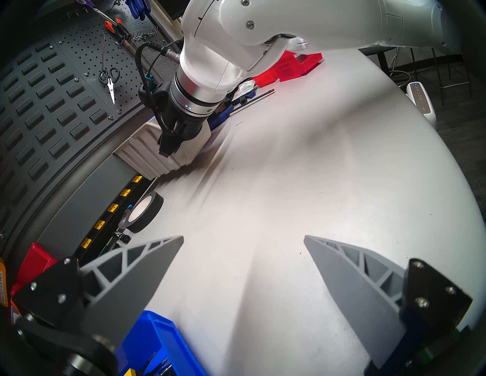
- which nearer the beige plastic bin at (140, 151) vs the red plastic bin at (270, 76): The beige plastic bin
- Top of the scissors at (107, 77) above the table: 36.4 cm
